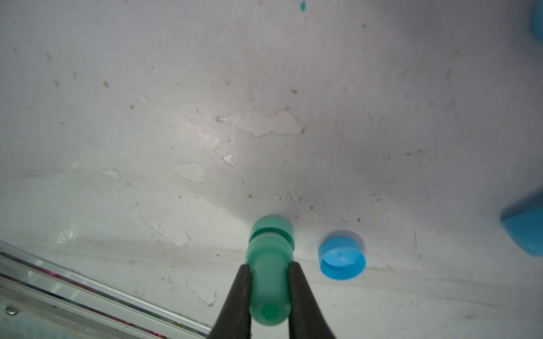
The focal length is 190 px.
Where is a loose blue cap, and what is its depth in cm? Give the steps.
Pixel: (342, 254)
Opposite edges: (319, 261), (364, 256)
Span in the image = √((364 - 319)² + (261 - 256)²) = 45 px
True span ≈ 2.7 cm
Depth = focal length · true span / span in the image = 190 · 2.7 / 45 = 11.4 cm
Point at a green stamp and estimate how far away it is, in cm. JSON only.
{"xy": [270, 290], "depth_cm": 7.6}
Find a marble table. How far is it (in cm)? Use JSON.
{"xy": [205, 87], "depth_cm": 8.4}
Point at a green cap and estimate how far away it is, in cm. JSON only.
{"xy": [271, 225], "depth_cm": 10.7}
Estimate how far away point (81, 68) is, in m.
0.085
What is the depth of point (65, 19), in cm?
7.7
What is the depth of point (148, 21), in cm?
7.6
